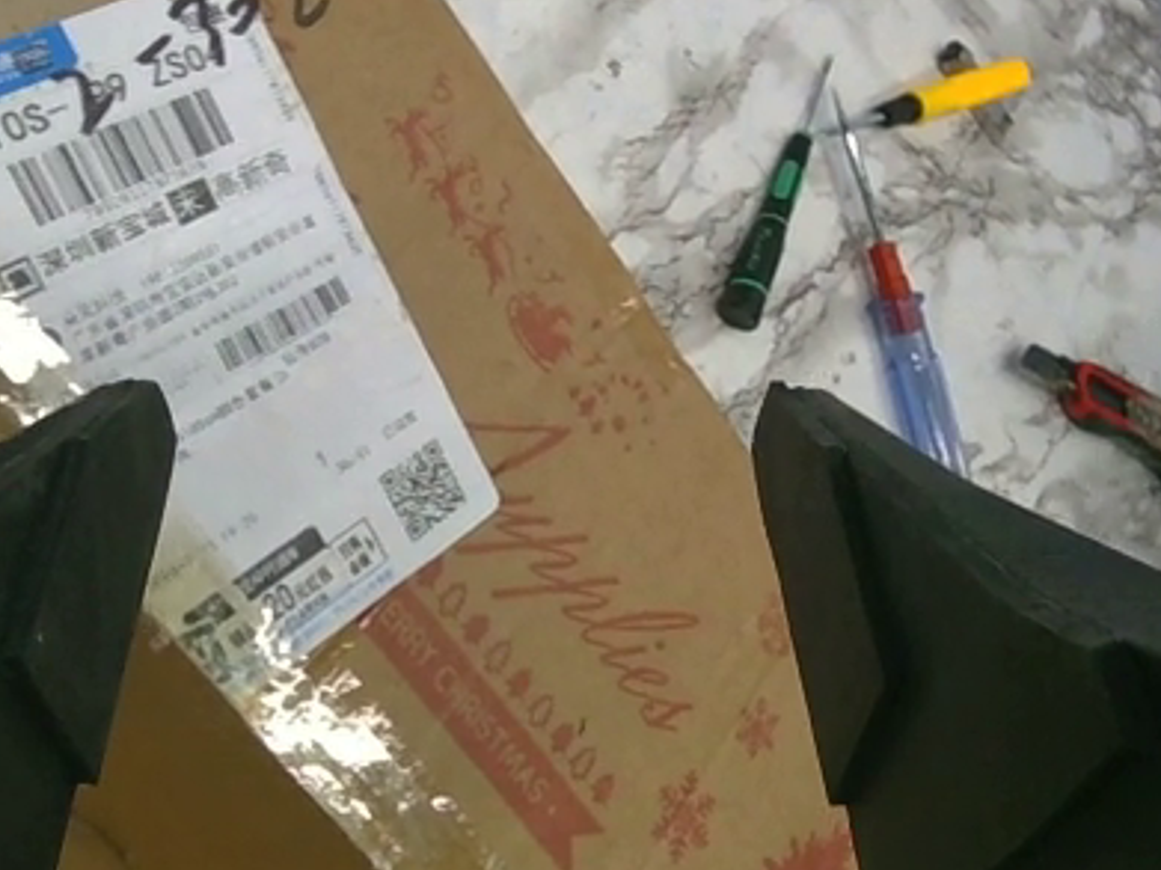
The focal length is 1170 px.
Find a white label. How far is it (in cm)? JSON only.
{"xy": [120, 164], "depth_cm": 22.2}
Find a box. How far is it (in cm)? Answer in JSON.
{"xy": [547, 758], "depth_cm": 25.5}
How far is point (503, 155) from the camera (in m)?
0.272
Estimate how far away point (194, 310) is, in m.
0.226
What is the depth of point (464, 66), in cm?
27.0
